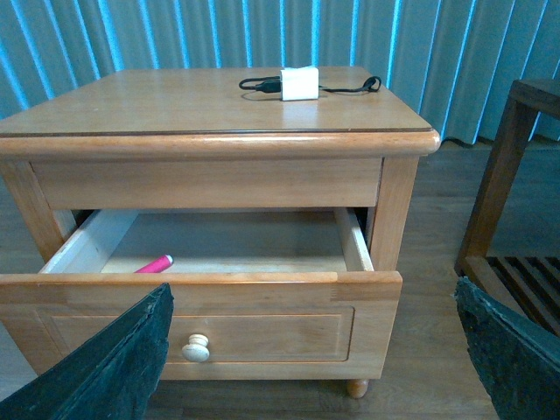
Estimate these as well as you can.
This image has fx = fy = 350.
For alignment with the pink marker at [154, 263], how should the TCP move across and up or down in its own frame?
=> Left by 18.2 centimeters, then down by 22.8 centimeters
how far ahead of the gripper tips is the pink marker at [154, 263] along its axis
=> 30.2 centimeters
